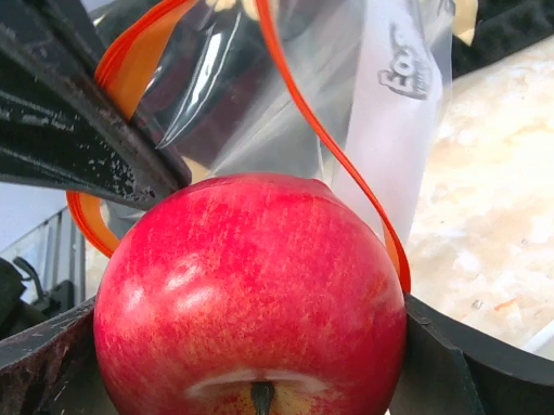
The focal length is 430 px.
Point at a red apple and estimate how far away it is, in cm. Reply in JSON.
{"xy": [249, 279], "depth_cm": 8.2}
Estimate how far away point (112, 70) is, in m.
0.108
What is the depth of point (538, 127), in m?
0.370
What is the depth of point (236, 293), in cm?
8.1
